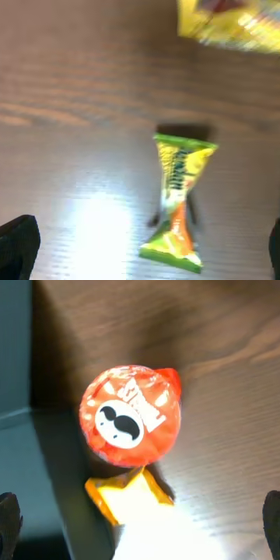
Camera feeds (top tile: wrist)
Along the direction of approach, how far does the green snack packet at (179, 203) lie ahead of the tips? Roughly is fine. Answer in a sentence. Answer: Projected onto the approach axis, the distance from the fingertips to the green snack packet at (179, 203) comes to 4 inches.
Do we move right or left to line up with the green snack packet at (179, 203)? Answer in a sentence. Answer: The green snack packet at (179, 203) is positioned to the gripper's right.
